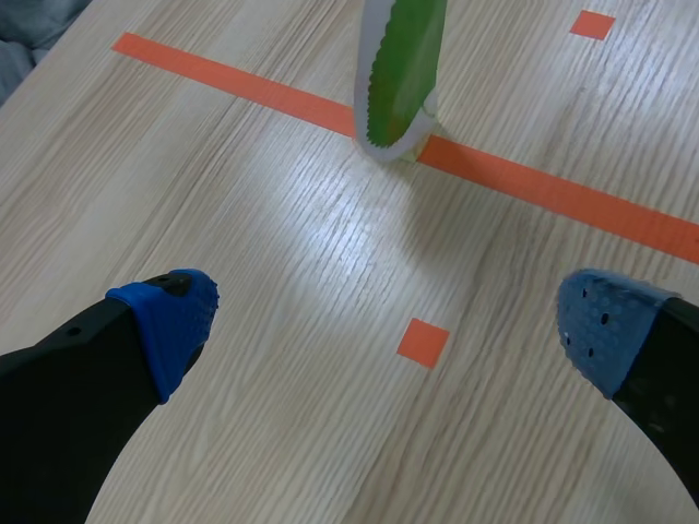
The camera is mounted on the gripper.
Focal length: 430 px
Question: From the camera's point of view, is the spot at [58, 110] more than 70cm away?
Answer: no

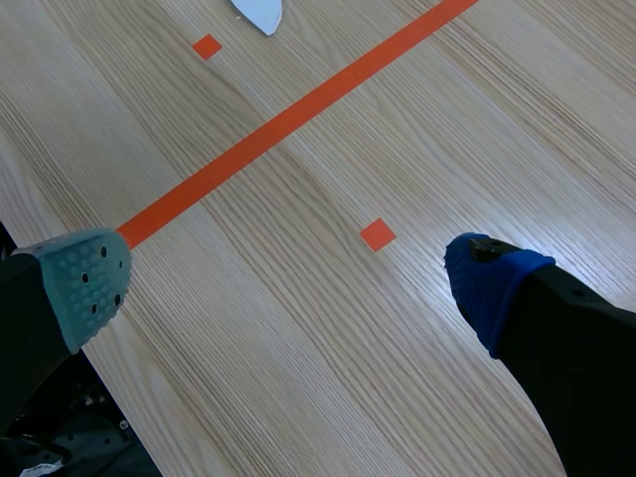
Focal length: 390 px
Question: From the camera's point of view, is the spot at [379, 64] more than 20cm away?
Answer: yes

